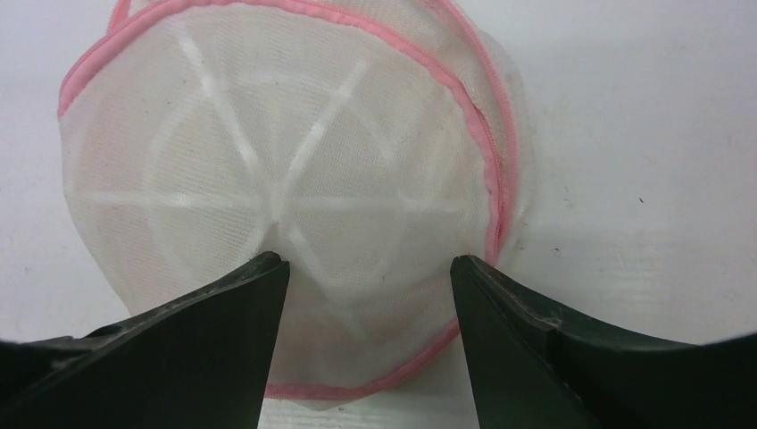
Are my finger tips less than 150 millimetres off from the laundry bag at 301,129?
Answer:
Yes
